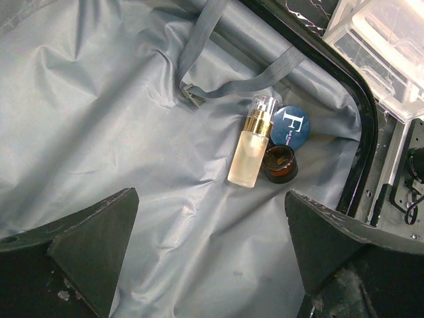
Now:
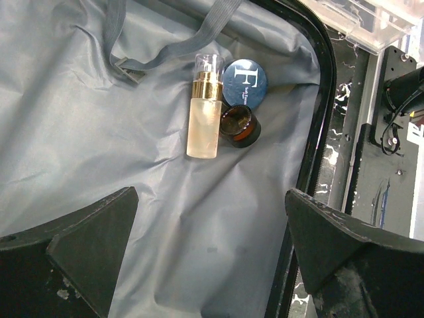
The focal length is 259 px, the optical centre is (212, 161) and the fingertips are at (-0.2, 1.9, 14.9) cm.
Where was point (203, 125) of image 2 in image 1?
[249, 156]
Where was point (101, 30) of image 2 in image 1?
[176, 57]
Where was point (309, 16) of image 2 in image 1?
[359, 82]
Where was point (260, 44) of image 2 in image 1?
[310, 96]
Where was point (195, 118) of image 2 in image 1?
[242, 149]
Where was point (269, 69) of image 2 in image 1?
[312, 119]
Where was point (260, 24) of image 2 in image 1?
[316, 80]
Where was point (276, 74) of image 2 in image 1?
[319, 124]
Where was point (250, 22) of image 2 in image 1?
[308, 77]
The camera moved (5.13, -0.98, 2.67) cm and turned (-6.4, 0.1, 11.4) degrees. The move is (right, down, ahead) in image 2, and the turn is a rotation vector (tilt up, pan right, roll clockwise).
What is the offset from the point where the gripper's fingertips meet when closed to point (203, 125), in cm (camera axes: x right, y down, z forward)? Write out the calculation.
In image 1: (249, 156)
Lens distortion: small
Without the rotation = (249, 156) rotated by (6.4, -0.1, -11.4) degrees = (244, 120)
Parallax in x = 244 - 203 = 41 px
Pixels from centre = 244 - 212 = 32 px
Depth = (focal length × move right - pixels from centre × move ahead) / parallax = (259 × 5.13 - 32 × 2.67) / 41 = (1328.67 - 85.44) / 41 = 1243.23 / 41 = 30.3 cm
Right of the camera = (x - centre x) × depth / focal length = (203 - 212) × 30.3 / 259 = -1.1 cm
Down from the camera = (y - centre y) × depth / focal length = (125 - 161) × 30.3 / 259 = -4.2 cm
Offset = (right, down, depth) - fingertips = (-1.1, -4.2, 30.3) - (-0.2, 1.9, 14.9) = (-0.9, -6.1, 15.4) cm
Would closing now pinch that exact spot? no
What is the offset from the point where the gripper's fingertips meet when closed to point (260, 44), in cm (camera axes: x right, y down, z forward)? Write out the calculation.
In image 1: (310, 96)
Lens distortion: small
Without the rotation = (310, 96) rotated by (6.4, -0.1, -11.4) degrees = (295, 45)
Parallax in x = 295 - 260 = 35 px
Pixels from centre = 295 - 212 = 83 px
Depth = (focal length × move right - pixels from centre × move ahead) / parallax = (259 × 5.13 - 83 × 2.67) / 35 = (1328.67 - 221.61) / 35 = 1107.06 / 35 = 31.6 cm
Right of the camera = (x - centre x) × depth / focal length = (260 - 212) × 31.6 / 259 = 5.9 cm
Down from the camera = (y - centre y) × depth / focal length = (44 - 161) × 31.6 / 259 = -14.3 cm
Offset = (right, down, depth) - fingertips = (5.9, -14.3, 31.6) - (-0.2, 1.9, 14.9) = (6.1, -16.2, 16.7) cm
Would closing now pinch that exact spot? no
